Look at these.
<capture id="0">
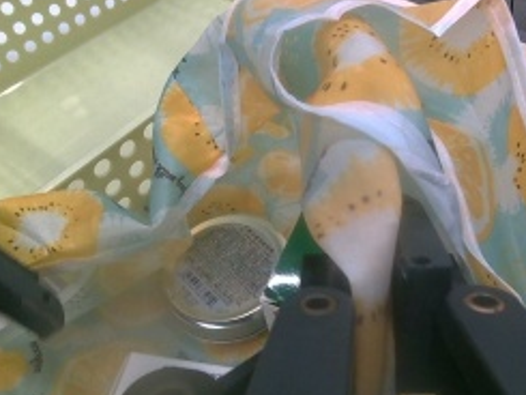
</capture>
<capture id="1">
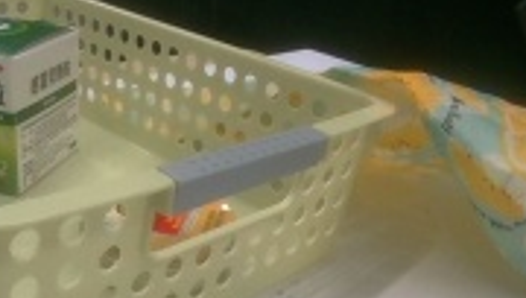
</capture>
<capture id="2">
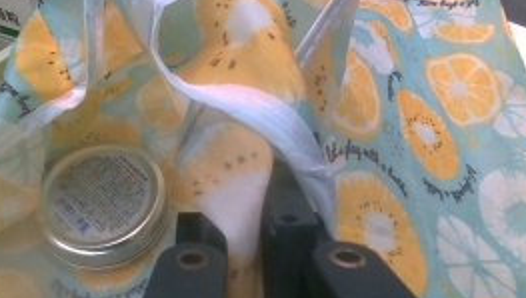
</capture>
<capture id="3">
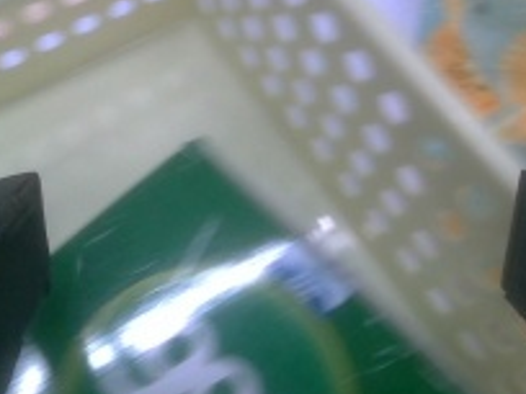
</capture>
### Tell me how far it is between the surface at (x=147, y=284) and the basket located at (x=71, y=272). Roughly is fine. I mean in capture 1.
4 centimetres

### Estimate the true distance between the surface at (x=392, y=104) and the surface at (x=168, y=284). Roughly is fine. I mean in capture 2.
21 centimetres

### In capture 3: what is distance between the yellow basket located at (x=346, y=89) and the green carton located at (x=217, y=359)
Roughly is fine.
8 centimetres

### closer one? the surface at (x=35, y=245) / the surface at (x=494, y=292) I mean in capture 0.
the surface at (x=494, y=292)

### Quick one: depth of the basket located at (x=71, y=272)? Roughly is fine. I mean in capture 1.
18 centimetres

